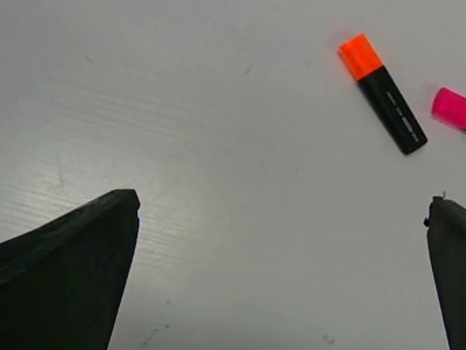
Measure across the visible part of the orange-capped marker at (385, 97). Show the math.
True size: about 10.2 cm
Opposite edges: (350, 41), (417, 148)
Size in pixels = sqrt((417 - 350)^2 + (148 - 41)^2) = 126 px
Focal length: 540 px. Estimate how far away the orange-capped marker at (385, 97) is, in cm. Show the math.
Depth = focal length * true size / size in pixels = 540 * 10.2 / 126 = 43.7 cm
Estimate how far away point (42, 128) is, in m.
0.367
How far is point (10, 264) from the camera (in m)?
0.090
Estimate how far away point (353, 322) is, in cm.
39.5
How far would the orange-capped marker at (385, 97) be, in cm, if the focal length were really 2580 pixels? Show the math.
Depth = focal length * true size / size in pixels = 2580 * 10.2 / 126 = 208.9 cm
